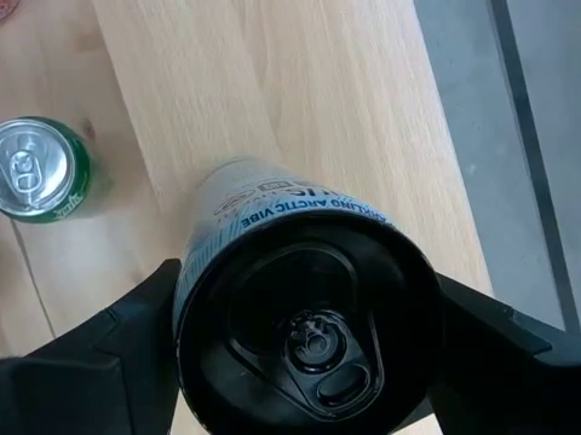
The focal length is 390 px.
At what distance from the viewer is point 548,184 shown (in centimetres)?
156.8

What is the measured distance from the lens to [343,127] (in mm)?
250

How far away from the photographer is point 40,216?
0.22 m

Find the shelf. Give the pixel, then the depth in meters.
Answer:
(283, 109), 0.239 meters

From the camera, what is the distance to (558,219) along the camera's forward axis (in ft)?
5.20

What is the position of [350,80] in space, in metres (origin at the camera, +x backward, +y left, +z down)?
(-0.252, -0.038, -0.087)

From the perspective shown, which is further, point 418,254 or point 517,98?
point 517,98

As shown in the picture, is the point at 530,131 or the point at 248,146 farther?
the point at 530,131

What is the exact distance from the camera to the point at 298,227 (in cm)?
7.5

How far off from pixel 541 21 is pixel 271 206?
6.303 ft

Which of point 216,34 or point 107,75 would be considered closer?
point 216,34

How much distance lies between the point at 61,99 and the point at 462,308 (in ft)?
1.19

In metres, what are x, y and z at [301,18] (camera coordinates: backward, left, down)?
(-0.242, -0.007, -0.123)

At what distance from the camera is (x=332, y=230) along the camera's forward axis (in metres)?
0.08

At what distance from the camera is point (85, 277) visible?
0.34m

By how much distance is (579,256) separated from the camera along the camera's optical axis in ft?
5.29

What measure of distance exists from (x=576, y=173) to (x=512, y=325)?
1.89 m

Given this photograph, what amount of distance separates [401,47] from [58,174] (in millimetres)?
230
